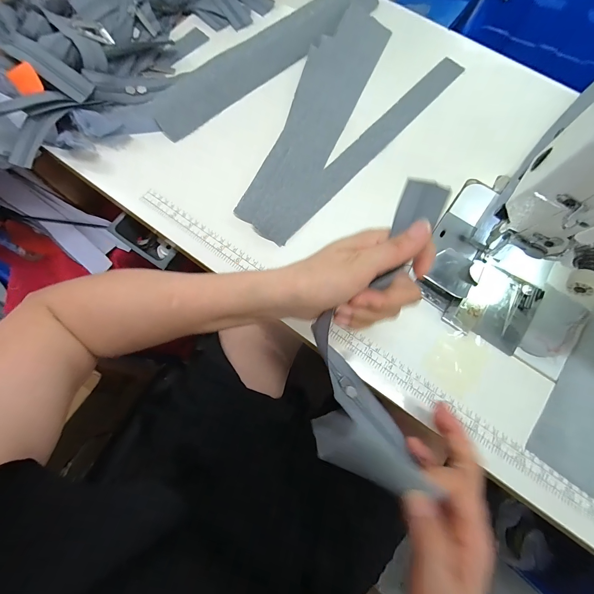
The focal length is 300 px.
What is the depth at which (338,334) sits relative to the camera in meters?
0.33

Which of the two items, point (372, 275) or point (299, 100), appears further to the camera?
point (299, 100)

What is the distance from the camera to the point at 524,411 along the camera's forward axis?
0.31 metres

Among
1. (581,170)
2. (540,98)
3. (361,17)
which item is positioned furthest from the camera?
(361,17)

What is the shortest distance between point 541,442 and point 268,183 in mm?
415

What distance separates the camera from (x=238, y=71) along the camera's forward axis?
413 mm

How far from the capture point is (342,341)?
1.076 ft

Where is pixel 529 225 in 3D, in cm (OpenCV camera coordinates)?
(20.7, -6.4, 26.4)

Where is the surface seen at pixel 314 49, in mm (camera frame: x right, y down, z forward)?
(25, -345, 413)

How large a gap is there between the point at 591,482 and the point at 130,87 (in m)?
0.71

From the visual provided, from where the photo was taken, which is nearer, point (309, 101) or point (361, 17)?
point (309, 101)

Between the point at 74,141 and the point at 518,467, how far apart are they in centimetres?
61.5

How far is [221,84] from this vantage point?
1.334 ft

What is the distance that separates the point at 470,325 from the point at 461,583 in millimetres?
225

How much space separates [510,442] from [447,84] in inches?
18.57

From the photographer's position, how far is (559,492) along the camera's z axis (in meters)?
0.29

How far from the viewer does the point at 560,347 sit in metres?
0.32

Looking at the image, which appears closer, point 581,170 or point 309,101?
point 581,170

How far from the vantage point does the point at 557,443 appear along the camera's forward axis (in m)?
0.30

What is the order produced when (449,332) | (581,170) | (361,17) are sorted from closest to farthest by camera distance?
(581,170) → (449,332) → (361,17)

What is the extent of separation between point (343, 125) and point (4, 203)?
0.56 metres

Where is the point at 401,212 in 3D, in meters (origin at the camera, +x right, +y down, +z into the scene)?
(0.078, -0.063, 0.219)

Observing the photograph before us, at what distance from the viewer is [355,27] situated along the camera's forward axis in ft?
1.46
